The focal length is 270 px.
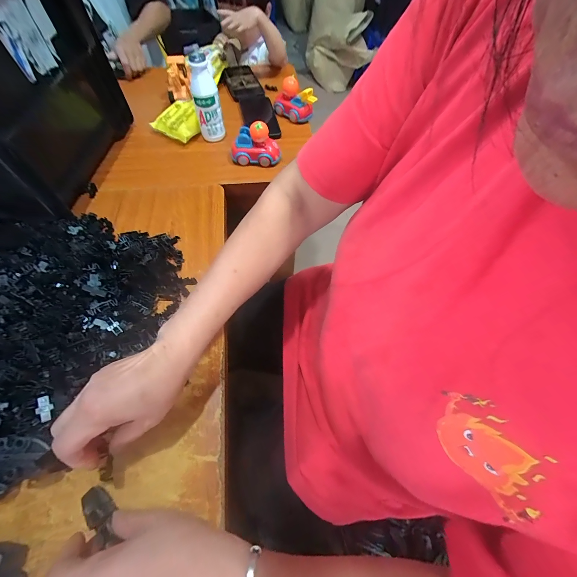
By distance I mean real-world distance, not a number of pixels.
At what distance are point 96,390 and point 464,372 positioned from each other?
295 mm

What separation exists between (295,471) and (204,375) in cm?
18.8

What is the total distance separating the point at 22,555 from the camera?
0.263 metres

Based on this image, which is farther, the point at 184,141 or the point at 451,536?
the point at 184,141

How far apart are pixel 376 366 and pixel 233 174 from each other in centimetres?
47.0

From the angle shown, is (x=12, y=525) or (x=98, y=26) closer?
(x=12, y=525)

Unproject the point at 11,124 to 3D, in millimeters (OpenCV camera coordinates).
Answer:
(-423, -250, 411)

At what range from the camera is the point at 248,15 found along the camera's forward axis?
649 mm

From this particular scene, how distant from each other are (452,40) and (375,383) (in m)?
0.247

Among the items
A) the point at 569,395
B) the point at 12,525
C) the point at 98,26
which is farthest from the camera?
the point at 98,26

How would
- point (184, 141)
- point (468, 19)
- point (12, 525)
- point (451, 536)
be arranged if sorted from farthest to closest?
point (184, 141)
point (12, 525)
point (451, 536)
point (468, 19)

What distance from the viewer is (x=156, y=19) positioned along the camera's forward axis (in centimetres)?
85.9

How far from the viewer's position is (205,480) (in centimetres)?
29.5

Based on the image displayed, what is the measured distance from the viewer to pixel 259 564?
21.6 centimetres

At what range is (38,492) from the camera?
0.288 meters

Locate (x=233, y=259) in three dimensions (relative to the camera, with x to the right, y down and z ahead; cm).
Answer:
(-6.1, -3.2, 29.9)

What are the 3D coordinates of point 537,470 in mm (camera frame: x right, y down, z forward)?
(130, 95, 141)

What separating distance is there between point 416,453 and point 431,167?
0.701 feet

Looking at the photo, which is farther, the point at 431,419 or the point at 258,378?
the point at 258,378

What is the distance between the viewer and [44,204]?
1.372 feet

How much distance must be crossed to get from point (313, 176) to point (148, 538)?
13.80 inches

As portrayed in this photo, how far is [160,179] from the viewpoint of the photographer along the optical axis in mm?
533

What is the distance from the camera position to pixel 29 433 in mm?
274
